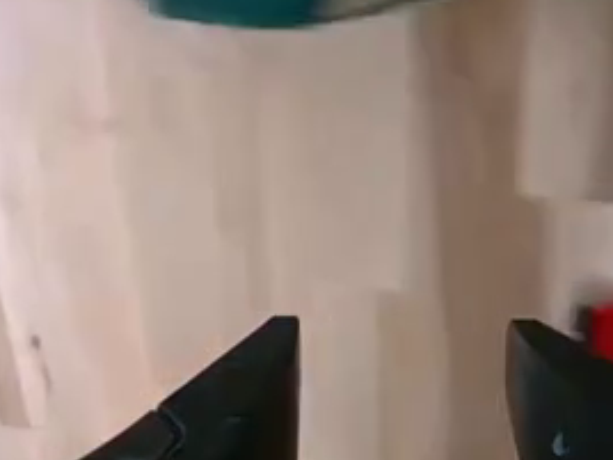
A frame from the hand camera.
**Question:** Is it more than 160 mm from the camera to the surface at <10, 10>?
**Answer:** Yes.

**Question:** Where along the depth axis is the surface at <296, 60>, counting from the camera in millimeters?
**Answer:** 295 mm.

**Question:** For this image, determine the depth of the surface at <24, 239>. Measure in millimeters.
**Answer:** 378 mm.

**Question:** From this vantage point, how far off is the surface at <225, 241> in millimeters?
**Answer:** 337 mm.

**Question:** distance from camera to the surface at <424, 181> in millimeters?
**Answer:** 294 mm.

**Question:** Quick one: depth of the surface at <428, 220> in millimeters?
**Answer:** 299 mm.

